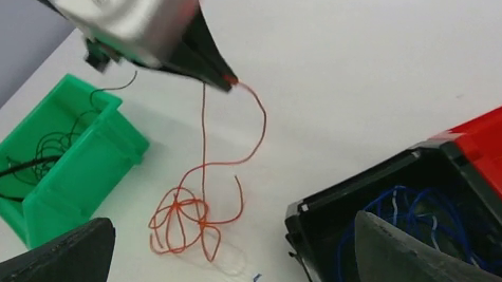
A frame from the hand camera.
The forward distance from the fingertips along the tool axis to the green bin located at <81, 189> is 0.191 metres.
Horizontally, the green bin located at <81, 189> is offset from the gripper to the left.
